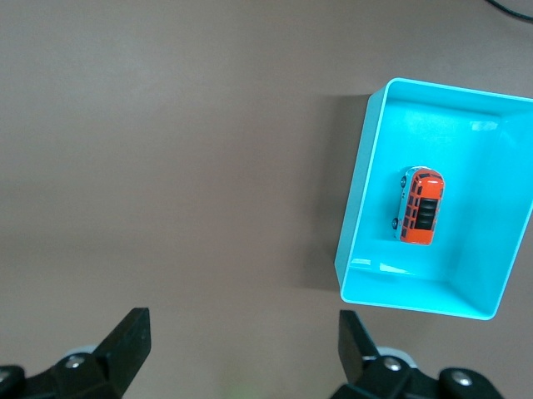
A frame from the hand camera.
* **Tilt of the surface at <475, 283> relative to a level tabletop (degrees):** 88°
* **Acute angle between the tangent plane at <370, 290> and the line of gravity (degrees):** 2°
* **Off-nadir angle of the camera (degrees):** 13°
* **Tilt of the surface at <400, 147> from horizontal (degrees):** 1°
